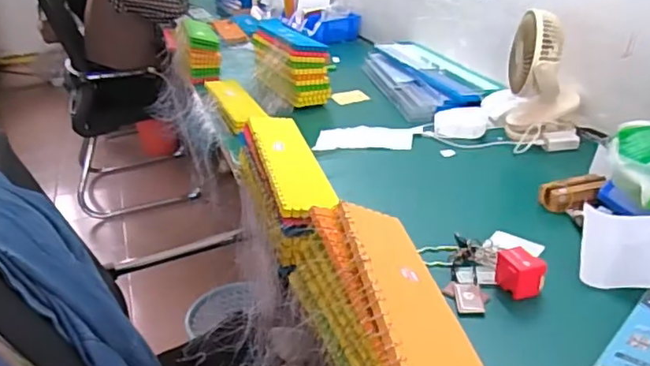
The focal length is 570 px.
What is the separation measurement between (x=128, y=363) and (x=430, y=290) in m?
0.368

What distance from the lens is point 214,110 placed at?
4.728 feet

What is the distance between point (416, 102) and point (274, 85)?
1.291ft

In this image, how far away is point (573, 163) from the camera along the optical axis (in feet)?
3.462

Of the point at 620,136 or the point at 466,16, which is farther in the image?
the point at 466,16

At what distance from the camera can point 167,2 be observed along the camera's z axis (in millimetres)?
2646

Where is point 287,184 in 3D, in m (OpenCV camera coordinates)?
(-0.052, 0.003, 0.775)

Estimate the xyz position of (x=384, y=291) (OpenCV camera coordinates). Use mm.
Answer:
(52, 96, 514)

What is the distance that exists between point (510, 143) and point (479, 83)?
0.308m

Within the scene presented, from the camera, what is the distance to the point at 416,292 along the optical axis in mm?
552

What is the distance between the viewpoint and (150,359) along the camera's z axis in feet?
2.311

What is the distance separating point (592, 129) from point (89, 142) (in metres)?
2.330

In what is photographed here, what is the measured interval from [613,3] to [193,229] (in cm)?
213.1

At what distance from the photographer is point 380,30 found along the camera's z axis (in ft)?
6.508

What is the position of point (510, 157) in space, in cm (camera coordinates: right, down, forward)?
(33.5, -4.6, 106.6)

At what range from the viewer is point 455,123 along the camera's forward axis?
3.926ft

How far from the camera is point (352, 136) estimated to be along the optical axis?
119.4 cm

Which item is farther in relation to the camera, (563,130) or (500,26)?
(500,26)

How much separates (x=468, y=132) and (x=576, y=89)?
0.208 metres

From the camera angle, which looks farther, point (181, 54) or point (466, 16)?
point (181, 54)

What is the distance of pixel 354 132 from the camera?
3.972 feet

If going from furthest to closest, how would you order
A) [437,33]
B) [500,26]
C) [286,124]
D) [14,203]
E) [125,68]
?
[125,68], [437,33], [500,26], [286,124], [14,203]

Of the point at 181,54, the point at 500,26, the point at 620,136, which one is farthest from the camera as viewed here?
the point at 181,54
